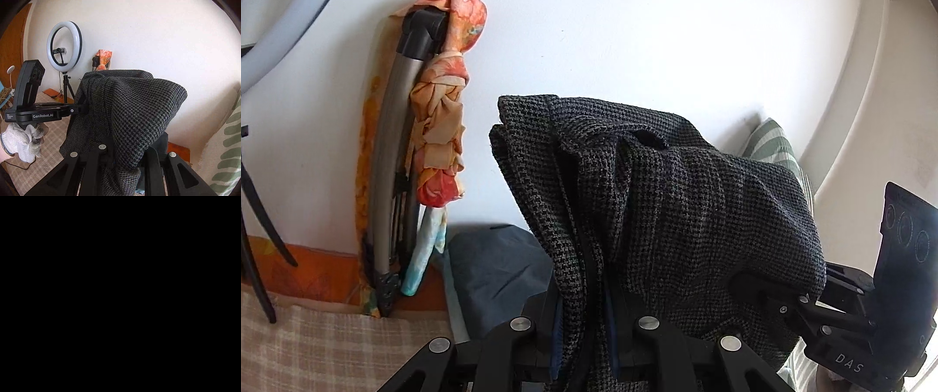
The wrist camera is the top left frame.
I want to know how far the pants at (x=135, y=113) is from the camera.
That's 0.071 m.
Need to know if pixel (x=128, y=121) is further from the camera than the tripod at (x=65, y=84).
nope
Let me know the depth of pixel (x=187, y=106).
0.265 m from the camera.
